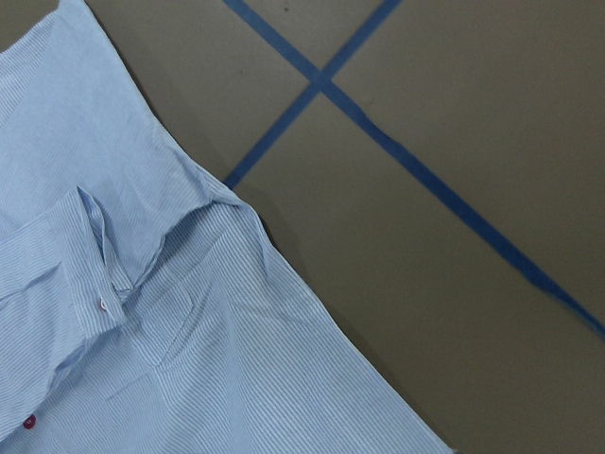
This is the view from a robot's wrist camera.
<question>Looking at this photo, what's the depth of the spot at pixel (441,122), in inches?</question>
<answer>11.0 in</answer>
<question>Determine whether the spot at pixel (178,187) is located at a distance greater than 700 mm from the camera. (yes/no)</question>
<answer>No</answer>
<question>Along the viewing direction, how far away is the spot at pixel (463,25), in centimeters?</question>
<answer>27.8 cm</answer>
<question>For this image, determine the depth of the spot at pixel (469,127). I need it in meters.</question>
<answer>0.275 m</answer>
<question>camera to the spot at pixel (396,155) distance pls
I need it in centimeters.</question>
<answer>28.7 cm</answer>
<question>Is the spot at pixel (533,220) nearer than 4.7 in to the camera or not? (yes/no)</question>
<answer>No</answer>
